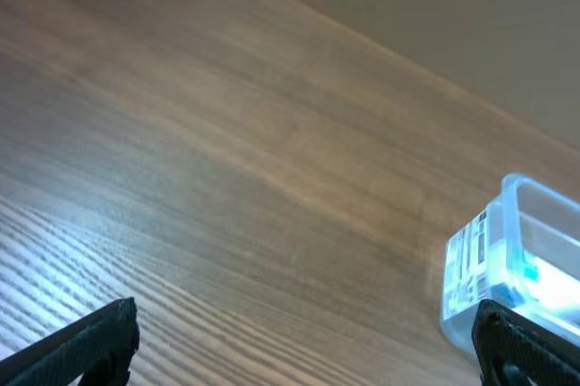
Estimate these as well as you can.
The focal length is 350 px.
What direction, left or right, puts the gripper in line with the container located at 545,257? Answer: I'm going with right.
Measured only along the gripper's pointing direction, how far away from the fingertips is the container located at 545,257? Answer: 21 cm forward.
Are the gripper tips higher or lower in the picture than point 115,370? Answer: The gripper tips are higher in the picture.
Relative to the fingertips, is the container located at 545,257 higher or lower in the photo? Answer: In the photo, the container located at 545,257 appears higher than the fingertips.
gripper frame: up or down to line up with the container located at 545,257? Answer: Move the gripper down.
